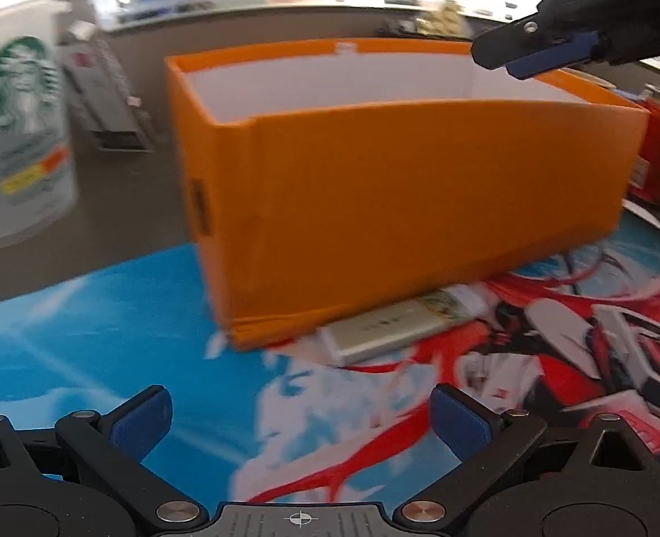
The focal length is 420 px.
what is distance of point [236, 269] to the camera
Round it. 15 centimetres
Point [166, 185] or point [628, 437], which one's closer? point [628, 437]
Distance, point [582, 158] to point [236, 269]? Round it. 19 centimetres
Estimate the camera's range to point [79, 53]. Round it. 27 centimetres
Who's closer to the camera, point [232, 83] or point [582, 158]? point [582, 158]
For this image, determine the depth of point [191, 78]. Round it. 27 centimetres
Using depth, how far is point [232, 83] from point [628, 437]? Round it. 31 centimetres
